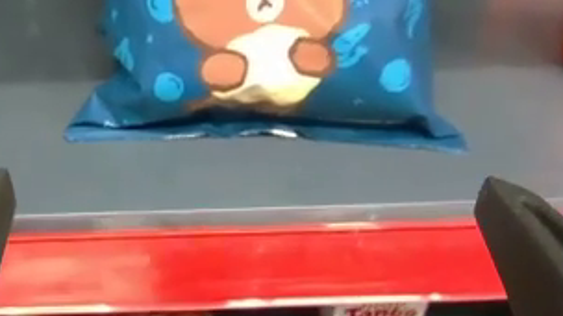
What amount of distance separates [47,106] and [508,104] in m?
0.261

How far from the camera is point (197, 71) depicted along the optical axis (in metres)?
0.286

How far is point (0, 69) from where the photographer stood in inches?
14.46

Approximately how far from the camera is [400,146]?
1.060 feet

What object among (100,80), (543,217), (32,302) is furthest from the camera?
(100,80)

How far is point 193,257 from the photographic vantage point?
0.273 metres

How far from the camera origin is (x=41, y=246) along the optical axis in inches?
10.33

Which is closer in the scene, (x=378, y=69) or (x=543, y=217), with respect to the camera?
(x=543, y=217)

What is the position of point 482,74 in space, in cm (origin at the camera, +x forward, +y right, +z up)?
(38.9, 11.9, 4.9)

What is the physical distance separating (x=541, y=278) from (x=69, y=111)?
0.286 m

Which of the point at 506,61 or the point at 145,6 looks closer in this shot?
the point at 145,6

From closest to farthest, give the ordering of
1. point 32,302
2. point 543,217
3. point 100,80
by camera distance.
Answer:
point 543,217
point 32,302
point 100,80

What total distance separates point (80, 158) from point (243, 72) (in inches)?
3.70

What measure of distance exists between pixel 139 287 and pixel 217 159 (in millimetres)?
75

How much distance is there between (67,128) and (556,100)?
273 millimetres

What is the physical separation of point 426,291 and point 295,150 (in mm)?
93

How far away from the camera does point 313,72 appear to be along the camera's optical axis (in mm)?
291

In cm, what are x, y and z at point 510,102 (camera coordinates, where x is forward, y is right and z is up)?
(36.4, 12.7, 3.0)

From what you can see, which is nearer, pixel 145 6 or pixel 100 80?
pixel 145 6

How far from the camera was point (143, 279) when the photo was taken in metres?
0.273

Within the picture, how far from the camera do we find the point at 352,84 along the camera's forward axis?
11.73 inches

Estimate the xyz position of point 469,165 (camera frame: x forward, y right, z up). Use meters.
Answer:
(0.315, 0.092, -0.004)

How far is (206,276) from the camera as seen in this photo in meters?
0.276
